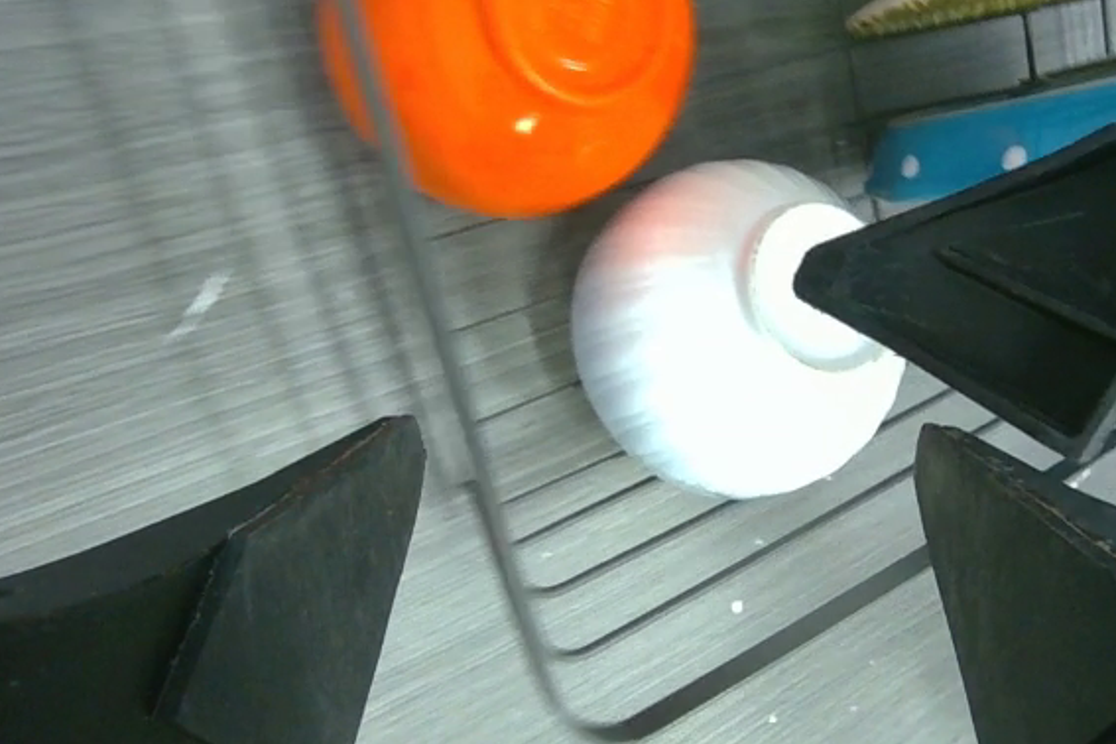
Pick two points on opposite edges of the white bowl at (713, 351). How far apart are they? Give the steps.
Physical size ≈ 10.7 cm
Edge pixels: (681, 169), (779, 493)
Apparent size = √((779 − 681)² + (493 − 169)²) = 338 px
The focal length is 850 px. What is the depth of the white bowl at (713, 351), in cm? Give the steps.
Depth = focal length × physical size / apparent size = 850 × 10.7 / 338 = 26.9 cm
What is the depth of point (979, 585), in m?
0.12
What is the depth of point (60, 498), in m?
0.24
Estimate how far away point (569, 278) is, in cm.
31.4
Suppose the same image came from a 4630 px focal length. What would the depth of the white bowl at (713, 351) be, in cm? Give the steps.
Depth = focal length × physical size / apparent size = 4630 × 10.7 / 338 = 146.6 cm
